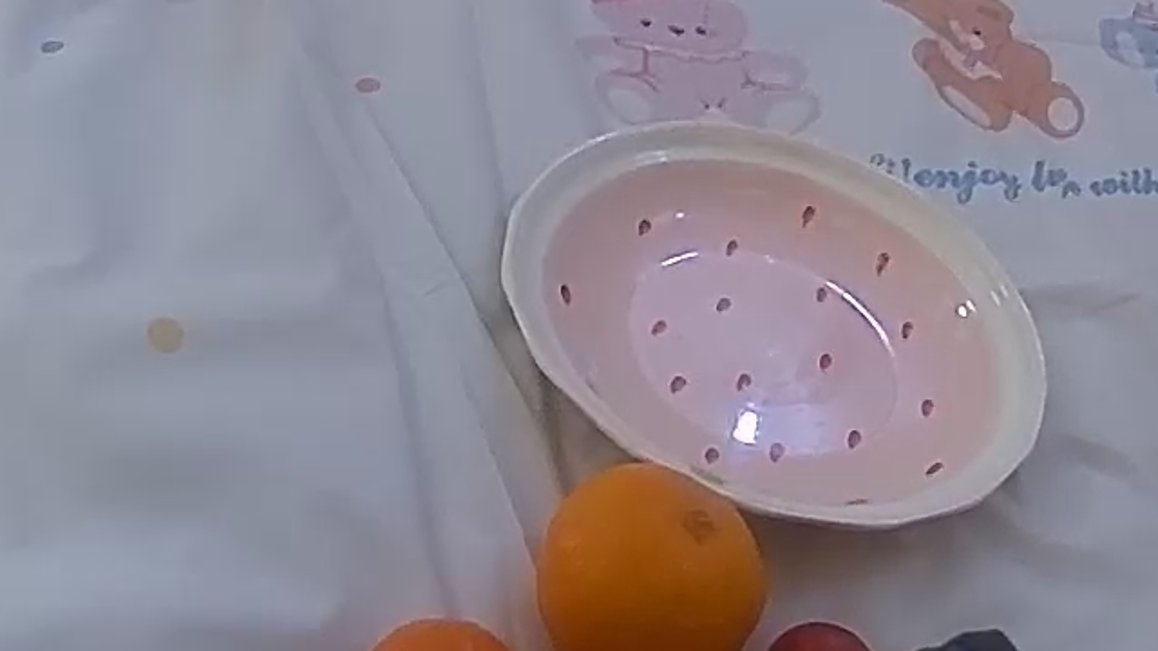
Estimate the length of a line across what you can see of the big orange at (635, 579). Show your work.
Real size ≈ 5.8 cm
Opposite edges: (545, 534), (748, 635)
Size in the image = √((748 − 545)² + (635 − 534)²) = 227 px
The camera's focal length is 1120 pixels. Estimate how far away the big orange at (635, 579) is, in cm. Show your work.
Depth = focal length × real size / size in the image = 1120 × 5.8 / 227 = 28.6 cm
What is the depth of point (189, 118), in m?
0.409
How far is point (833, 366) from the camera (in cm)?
38.8
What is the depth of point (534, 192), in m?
0.396
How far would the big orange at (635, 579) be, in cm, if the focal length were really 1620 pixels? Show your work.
Depth = focal length × real size / size in the image = 1620 × 5.8 / 227 = 41.4 cm
